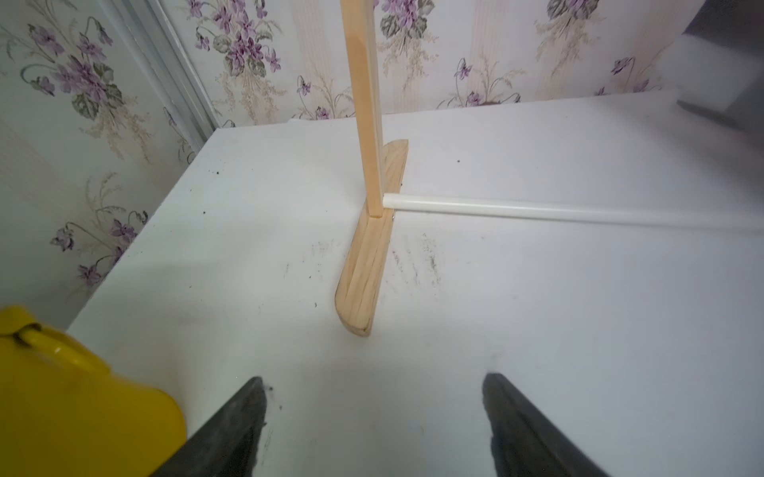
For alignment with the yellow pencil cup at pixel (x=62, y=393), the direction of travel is left.
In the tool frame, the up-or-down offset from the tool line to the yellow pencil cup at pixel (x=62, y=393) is 12 mm down.
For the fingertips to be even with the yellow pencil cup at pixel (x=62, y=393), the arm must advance 6 mm.
